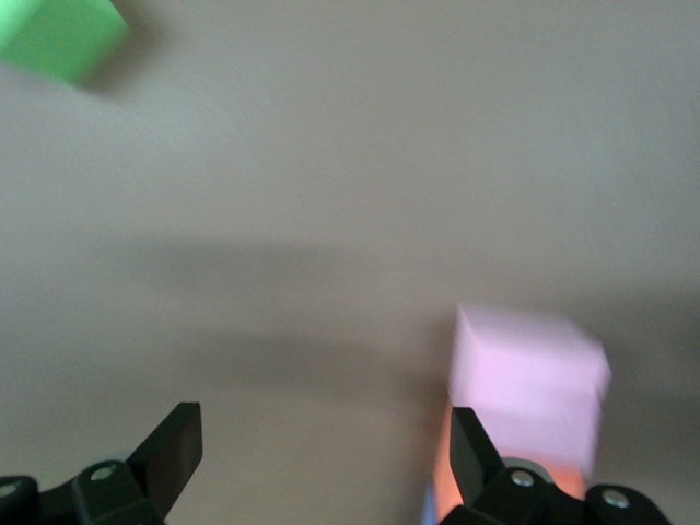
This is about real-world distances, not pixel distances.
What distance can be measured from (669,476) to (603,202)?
175mm

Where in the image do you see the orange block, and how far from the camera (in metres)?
(443, 481), 0.239 metres

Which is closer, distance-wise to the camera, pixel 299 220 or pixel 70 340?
pixel 299 220

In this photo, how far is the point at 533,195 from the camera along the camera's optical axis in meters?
0.25

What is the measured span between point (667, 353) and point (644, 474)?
0.08 meters

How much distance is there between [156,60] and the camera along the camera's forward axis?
27.5 centimetres

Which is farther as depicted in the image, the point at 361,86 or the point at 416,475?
the point at 416,475

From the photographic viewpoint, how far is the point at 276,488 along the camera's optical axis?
0.30 m

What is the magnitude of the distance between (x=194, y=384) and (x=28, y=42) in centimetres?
23.1

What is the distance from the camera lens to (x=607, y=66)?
0.23 metres

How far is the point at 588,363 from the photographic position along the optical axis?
20.6 cm

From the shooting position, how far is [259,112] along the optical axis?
269 mm

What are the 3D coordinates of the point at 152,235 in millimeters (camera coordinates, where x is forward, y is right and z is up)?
(292, -139, 22)

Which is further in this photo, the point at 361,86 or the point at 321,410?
the point at 321,410

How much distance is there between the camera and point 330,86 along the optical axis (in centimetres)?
26.0

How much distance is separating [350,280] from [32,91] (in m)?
0.26

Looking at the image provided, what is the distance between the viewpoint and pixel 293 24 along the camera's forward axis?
258 millimetres

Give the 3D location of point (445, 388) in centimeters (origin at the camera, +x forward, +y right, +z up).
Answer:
(27.5, 6.0, -7.9)
